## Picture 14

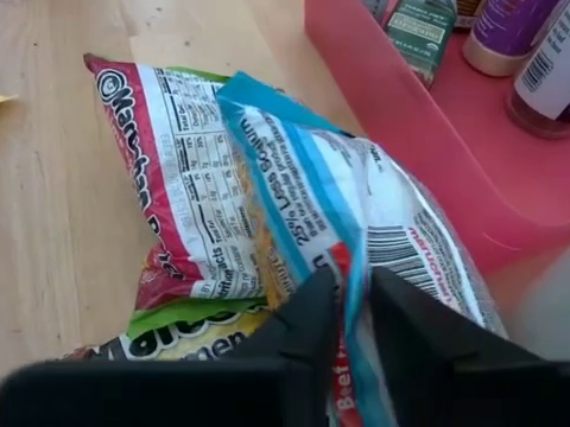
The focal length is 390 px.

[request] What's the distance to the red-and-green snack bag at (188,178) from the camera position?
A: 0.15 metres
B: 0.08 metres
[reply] A: 0.15 metres
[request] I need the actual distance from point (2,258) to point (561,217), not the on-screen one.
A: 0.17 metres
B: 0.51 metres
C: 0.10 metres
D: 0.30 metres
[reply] D: 0.30 metres
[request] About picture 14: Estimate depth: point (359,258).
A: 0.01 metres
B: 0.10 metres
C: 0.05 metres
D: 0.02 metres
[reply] B: 0.10 metres
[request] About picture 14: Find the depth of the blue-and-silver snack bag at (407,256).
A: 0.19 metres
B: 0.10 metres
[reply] B: 0.10 metres
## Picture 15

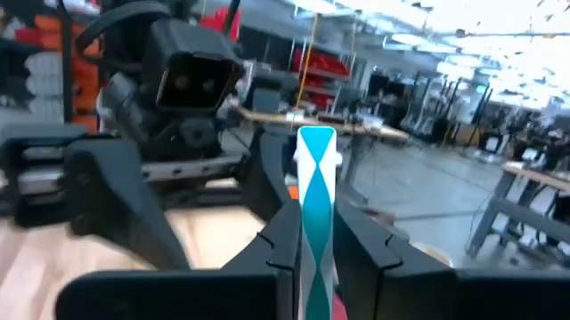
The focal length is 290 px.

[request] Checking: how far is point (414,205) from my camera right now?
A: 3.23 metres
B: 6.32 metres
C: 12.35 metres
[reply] A: 3.23 metres
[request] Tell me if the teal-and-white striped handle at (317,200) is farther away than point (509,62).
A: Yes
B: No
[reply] B: No
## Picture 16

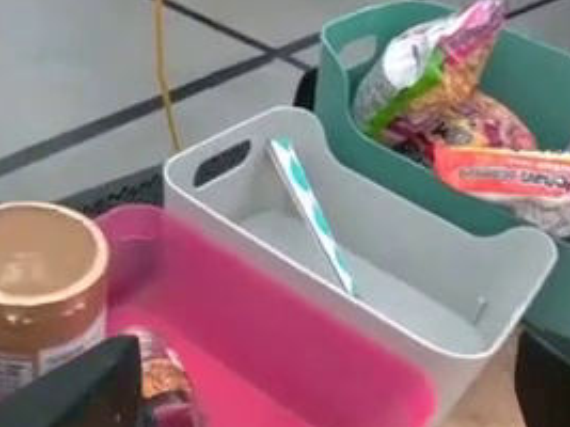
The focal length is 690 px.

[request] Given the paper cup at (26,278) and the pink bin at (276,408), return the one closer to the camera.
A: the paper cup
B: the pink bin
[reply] A: the paper cup
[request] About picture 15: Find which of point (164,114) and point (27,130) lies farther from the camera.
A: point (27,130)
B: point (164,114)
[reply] B: point (164,114)
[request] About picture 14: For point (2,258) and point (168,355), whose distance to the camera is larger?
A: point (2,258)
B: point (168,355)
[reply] A: point (2,258)
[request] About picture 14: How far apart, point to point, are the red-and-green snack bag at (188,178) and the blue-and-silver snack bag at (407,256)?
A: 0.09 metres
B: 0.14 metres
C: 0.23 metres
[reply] A: 0.09 metres
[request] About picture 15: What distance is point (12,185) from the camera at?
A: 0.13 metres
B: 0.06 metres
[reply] A: 0.13 metres
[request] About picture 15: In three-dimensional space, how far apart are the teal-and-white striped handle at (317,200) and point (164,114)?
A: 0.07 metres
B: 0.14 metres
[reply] B: 0.14 metres
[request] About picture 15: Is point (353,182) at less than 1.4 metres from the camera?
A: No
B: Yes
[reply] A: No
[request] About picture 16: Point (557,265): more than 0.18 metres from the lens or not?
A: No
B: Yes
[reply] B: Yes
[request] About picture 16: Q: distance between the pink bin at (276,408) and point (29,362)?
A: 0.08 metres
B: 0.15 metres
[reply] B: 0.15 metres
